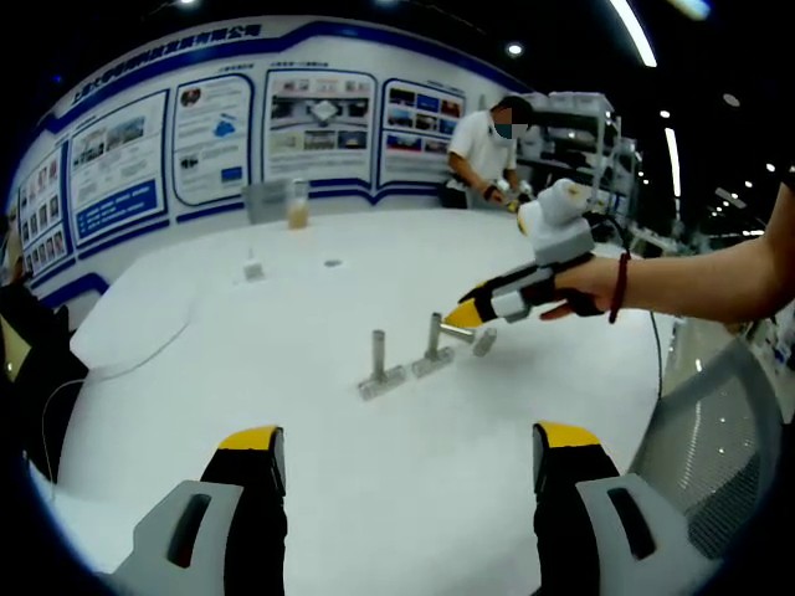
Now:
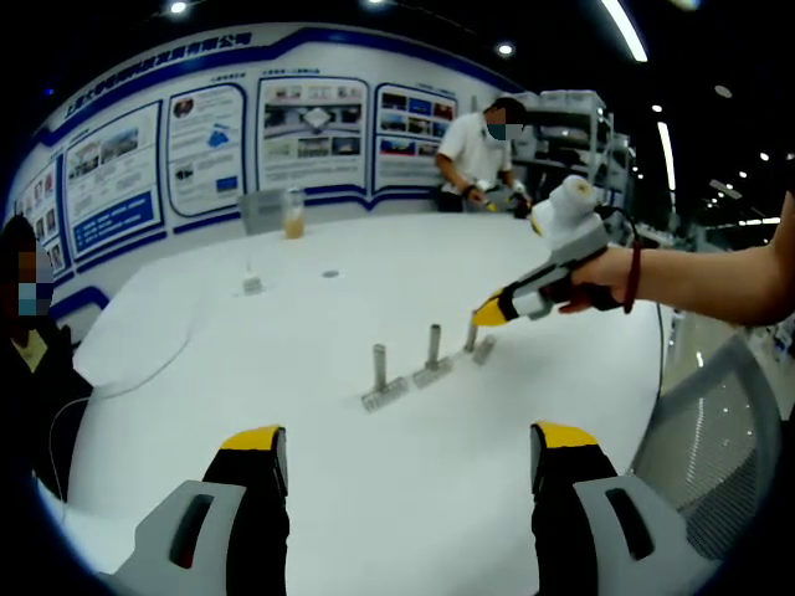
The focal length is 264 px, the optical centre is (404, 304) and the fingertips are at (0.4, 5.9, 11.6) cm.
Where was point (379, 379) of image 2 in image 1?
[377, 366]
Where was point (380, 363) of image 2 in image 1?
[379, 350]
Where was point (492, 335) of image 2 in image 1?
[493, 328]
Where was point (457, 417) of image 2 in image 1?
[456, 409]
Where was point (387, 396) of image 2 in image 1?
[384, 385]
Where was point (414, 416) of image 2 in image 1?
[412, 407]
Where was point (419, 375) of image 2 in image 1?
[418, 365]
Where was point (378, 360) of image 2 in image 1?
[376, 347]
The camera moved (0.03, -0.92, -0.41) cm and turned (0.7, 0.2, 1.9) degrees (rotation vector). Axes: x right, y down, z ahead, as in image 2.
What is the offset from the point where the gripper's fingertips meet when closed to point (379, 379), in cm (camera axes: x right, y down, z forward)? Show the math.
Same point in image 1: (377, 366)
Lens distortion: small
Without the rotation = (377, 366) rotated by (-0.7, -0.2, -1.9) degrees = (378, 370)
Parallax in y = 370 - 379 = -9 px, too small to triangulate
Estimated depth ≈ 26.3 cm
Right of the camera ≈ -2.5 cm
Down from the camera ≈ 7.7 cm
From the fingertips = (right, down, depth) - fingertips = (-2.5, 7.7, 26.3) - (0.4, 5.9, 11.6) = (-2.9, 1.8, 14.7) cm
Between the fingers? no
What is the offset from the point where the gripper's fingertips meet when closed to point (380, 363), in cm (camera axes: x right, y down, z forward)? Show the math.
Same point in image 1: (379, 350)
Lens distortion: small
Without the rotation = (379, 350) rotated by (-0.7, -0.2, -1.9) degrees = (380, 354)
Parallax in y = 354 - 363 = -9 px, too small to triangulate
Estimated depth ≈ 25.2 cm
Right of the camera = (x - centre x) × depth / focal length = (380 - 404) × 25.2 / 264 = -2.3 cm
Down from the camera = (y - centre y) × depth / focal length = (363 - 304) × 25.2 / 264 = 5.6 cm
From the fingertips = (right, down, depth) - fingertips = (-2.3, 5.6, 25.2) - (0.4, 5.9, 11.6) = (-2.7, -0.3, 13.6) cm
Between the fingers? no
